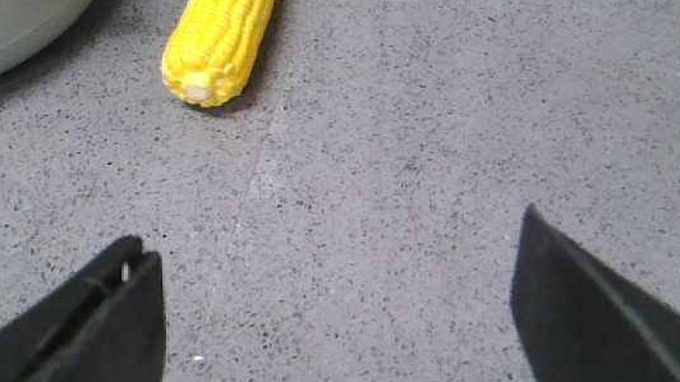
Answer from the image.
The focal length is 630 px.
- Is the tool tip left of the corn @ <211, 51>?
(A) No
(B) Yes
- A
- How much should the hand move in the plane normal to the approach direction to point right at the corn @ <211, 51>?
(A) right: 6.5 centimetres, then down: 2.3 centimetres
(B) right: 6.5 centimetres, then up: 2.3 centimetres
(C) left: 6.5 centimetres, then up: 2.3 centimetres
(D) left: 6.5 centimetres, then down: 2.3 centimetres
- D
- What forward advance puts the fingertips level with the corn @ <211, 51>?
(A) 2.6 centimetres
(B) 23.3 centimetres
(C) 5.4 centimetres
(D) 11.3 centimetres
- B
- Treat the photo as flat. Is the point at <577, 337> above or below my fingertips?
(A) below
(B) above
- A
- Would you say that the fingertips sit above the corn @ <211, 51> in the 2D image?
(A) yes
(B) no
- B
